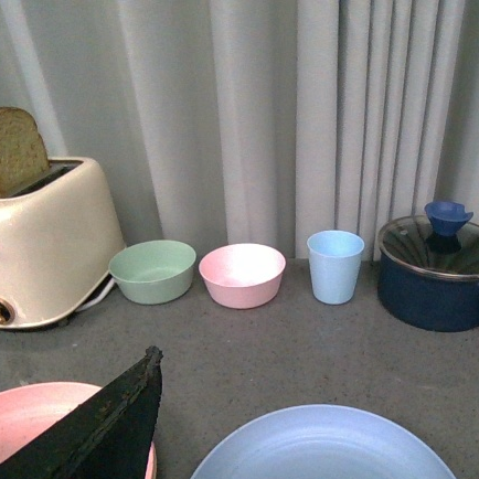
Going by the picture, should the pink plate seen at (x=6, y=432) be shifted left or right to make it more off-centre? Left.
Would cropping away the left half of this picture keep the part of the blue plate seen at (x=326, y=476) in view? Yes.
